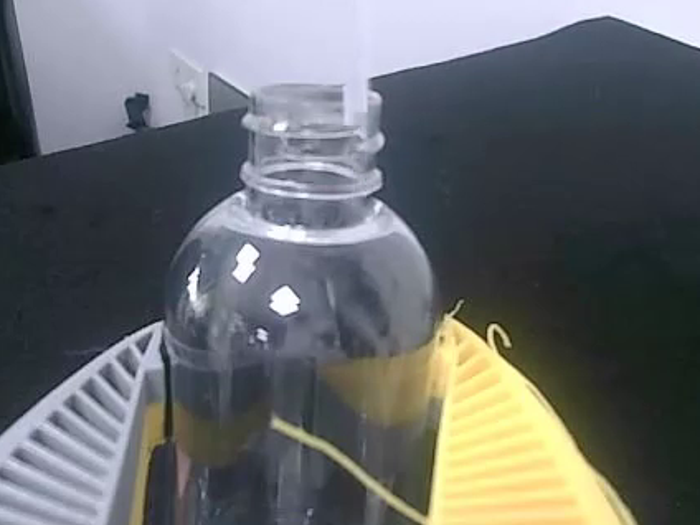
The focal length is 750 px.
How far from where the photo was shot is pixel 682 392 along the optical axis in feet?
1.175

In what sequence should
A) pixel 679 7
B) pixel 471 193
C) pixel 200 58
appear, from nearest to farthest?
1. pixel 471 193
2. pixel 679 7
3. pixel 200 58

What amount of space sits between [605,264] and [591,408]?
0.129 meters

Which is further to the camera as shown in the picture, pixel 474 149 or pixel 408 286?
pixel 474 149

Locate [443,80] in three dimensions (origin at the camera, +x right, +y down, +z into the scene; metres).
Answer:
(0.091, -0.179, 0.743)

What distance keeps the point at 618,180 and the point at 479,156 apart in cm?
9.9

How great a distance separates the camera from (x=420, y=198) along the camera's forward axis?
0.520 metres

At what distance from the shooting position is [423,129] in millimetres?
628

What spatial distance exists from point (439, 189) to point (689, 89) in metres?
0.324

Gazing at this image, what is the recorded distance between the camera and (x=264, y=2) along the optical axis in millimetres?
1233

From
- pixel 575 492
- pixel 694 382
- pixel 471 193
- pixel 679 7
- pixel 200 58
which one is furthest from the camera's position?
pixel 200 58

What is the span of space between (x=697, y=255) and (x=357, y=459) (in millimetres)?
410

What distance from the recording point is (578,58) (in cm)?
78.9

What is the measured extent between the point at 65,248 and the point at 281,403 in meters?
0.380

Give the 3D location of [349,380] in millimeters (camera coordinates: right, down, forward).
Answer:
(0, 16, 103)

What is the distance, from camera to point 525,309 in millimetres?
409

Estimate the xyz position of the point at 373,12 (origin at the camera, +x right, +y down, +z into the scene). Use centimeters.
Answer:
(3.4, -35.4, 105.9)

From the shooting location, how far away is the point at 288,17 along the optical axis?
3.944ft

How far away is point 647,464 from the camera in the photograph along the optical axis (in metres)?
0.318

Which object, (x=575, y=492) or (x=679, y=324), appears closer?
(x=575, y=492)

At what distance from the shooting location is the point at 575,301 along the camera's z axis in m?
0.417
